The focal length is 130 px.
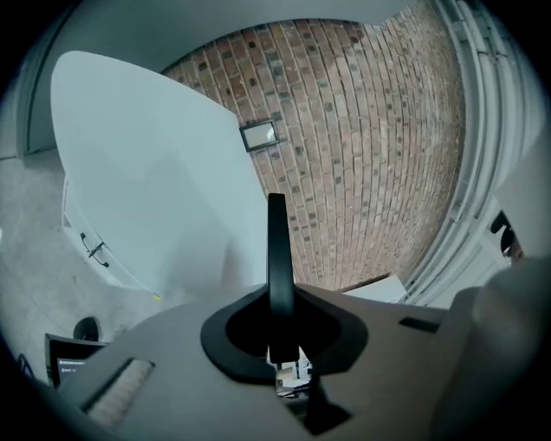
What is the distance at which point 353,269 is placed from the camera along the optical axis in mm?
1138

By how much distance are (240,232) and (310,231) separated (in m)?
0.63

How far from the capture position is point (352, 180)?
2.119 ft

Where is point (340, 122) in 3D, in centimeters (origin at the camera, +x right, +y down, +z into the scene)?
(29.8, -45.6, 48.3)

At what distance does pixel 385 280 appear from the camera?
120.8cm

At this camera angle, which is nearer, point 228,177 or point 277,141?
point 228,177

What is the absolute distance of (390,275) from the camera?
4.348ft

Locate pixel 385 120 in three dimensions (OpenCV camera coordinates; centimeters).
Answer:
(56.3, -51.5, 44.8)

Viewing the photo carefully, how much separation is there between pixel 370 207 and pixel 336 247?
1.262 feet

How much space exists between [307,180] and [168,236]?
64.2 centimetres

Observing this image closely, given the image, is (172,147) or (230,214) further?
(230,214)

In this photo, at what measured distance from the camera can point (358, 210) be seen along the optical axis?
2.470 ft

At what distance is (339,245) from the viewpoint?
3.054 ft

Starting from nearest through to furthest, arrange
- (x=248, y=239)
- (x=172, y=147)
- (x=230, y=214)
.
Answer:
(x=172, y=147), (x=230, y=214), (x=248, y=239)

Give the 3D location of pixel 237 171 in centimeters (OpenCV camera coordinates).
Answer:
(-11.4, -14.8, 37.1)

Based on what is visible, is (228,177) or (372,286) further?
(372,286)

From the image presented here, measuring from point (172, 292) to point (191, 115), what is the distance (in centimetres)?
28.5

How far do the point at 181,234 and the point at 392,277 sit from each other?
78.34 inches

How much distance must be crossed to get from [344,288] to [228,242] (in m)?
1.68

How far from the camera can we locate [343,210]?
75.7cm

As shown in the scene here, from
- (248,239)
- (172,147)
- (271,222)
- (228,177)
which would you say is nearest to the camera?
(271,222)

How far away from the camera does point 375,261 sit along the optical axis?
1092 millimetres

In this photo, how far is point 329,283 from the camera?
127.2 centimetres
